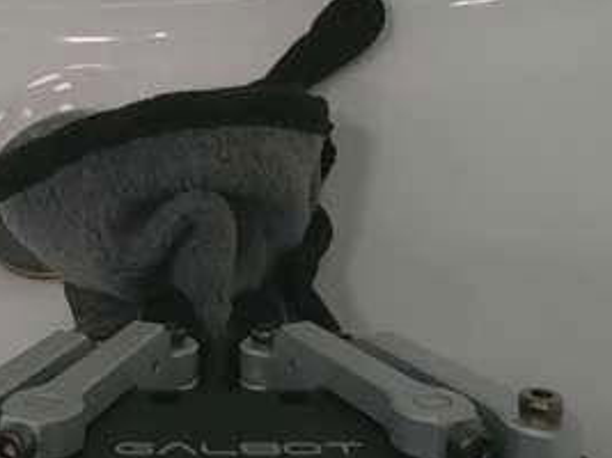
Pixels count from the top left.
farther target (the surface at (63,30), the surface at (606,422)): The surface at (63,30)
lens-to-surface at (294,60) distance: 26.1 cm
closer to viewer the surface at (163,46) vs the surface at (603,5): The surface at (603,5)
Euclidean distance the surface at (606,422) to the surface at (294,60): 12.2 cm
the surface at (603,5) → the surface at (592,191) length: 4.9 cm
range to the surface at (218,65): 27.4 cm
